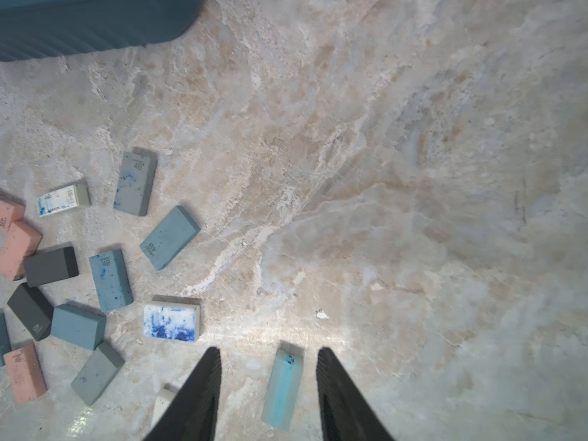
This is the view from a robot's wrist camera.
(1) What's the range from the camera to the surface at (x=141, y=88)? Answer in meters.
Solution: 0.191
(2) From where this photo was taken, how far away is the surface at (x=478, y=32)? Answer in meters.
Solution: 0.171
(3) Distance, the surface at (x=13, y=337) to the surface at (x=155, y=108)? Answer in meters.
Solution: 0.242
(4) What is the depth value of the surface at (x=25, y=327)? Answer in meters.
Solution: 0.195
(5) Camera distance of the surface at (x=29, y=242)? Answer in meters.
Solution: 0.195
